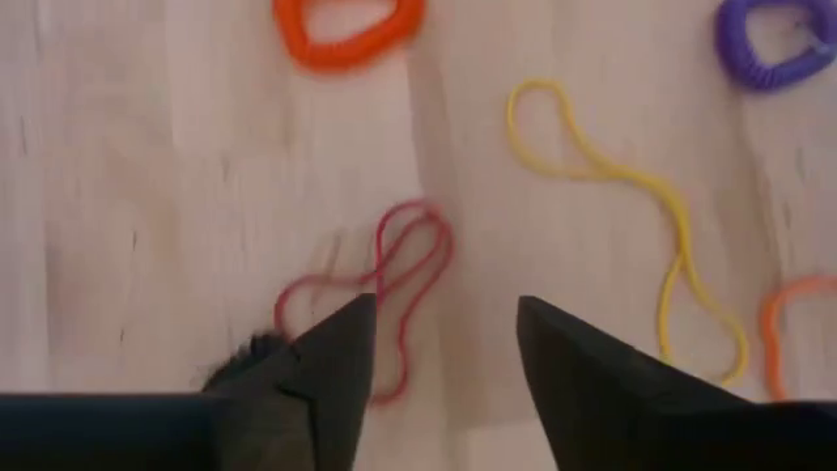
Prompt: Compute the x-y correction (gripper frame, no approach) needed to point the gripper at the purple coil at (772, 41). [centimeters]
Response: 14.3 centimeters right, then 7.1 centimeters up.

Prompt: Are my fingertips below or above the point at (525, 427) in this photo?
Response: Above.

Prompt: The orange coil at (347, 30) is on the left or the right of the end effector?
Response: Left.

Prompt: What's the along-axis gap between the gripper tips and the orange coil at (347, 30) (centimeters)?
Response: Around 9.0 centimeters.

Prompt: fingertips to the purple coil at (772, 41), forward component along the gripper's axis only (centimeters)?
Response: Around 10.3 centimeters.

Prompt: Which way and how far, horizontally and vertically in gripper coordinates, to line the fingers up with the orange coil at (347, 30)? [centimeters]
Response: 3.7 centimeters left, then 7.4 centimeters up.

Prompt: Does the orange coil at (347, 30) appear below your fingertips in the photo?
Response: No.

